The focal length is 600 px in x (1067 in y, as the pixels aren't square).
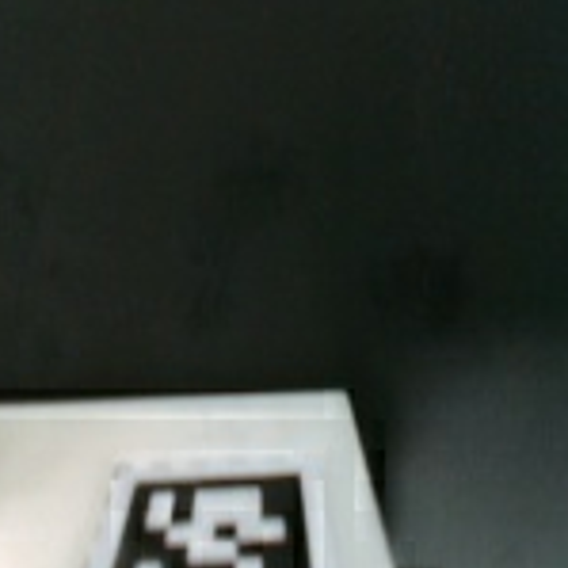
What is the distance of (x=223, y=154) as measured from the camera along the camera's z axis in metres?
0.09

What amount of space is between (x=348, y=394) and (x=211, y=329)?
0.02 metres

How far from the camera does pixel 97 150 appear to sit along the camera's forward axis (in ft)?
0.28

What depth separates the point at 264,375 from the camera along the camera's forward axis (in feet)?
0.30

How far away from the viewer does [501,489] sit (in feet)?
0.31

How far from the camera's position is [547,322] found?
9.1 cm

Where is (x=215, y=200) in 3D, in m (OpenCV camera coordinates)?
(-0.010, -0.007, 0.087)

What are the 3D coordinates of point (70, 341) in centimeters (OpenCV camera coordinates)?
(-3.2, 0.5, 8.9)

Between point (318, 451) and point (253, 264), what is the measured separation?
21 mm

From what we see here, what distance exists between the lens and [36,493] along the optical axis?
7.0cm

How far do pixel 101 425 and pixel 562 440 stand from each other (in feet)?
0.23

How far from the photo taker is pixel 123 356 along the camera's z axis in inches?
3.54

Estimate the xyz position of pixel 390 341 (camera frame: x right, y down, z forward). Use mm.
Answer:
(16, 5, 91)

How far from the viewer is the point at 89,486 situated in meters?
0.07

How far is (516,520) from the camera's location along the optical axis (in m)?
0.10

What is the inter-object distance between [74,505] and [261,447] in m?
0.02
